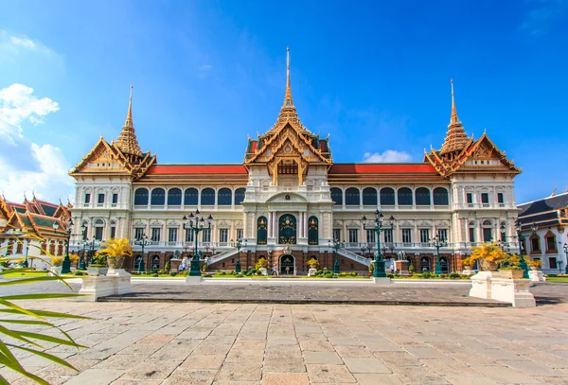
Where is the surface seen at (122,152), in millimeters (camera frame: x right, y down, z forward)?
(-22901, -5641, 55500)

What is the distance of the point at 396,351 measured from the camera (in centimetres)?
707

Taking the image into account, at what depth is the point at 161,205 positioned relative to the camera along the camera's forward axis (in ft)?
167

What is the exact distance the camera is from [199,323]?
32.6 feet

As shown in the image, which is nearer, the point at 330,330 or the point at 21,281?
the point at 21,281

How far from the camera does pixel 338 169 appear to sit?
52.4 meters

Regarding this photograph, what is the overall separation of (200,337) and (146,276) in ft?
75.2

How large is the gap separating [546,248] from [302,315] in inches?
2052

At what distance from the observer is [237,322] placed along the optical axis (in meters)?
10.2

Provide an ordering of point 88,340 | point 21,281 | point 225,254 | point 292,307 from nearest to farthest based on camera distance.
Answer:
point 21,281
point 88,340
point 292,307
point 225,254

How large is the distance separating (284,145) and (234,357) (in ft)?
139

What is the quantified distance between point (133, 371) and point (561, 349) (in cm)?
766

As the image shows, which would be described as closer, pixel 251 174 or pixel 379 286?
pixel 379 286

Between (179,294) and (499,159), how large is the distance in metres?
45.1

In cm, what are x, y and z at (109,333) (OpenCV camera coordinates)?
(-378, 305, 846)

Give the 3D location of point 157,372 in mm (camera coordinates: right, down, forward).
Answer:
(-1835, 2612, 5680)

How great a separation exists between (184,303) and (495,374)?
11.6m

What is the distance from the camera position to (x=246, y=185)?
48.2 m

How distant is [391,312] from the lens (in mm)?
12617

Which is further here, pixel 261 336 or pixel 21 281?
pixel 261 336

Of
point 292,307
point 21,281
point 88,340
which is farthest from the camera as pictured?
point 292,307

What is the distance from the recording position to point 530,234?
54.2 m

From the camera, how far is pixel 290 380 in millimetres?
5348
